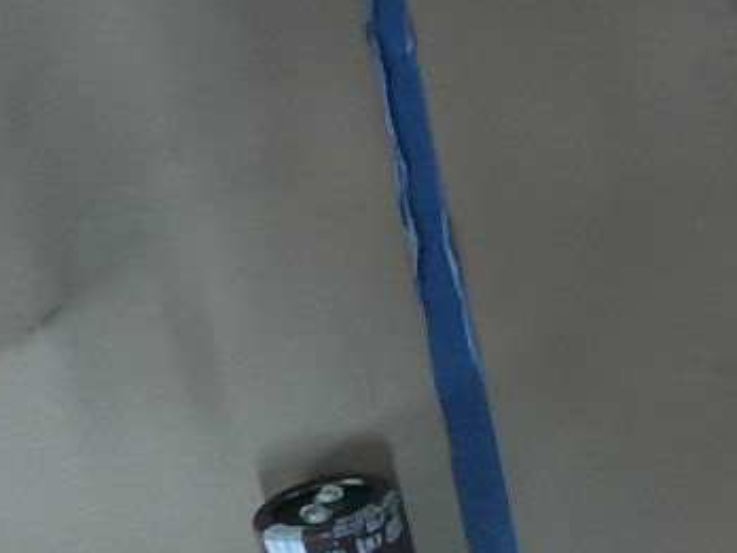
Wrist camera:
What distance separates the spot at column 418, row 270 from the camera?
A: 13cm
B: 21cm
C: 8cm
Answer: B
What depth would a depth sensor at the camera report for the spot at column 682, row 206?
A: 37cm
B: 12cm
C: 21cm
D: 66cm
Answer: C
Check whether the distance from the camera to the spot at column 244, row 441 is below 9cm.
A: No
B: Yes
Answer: A
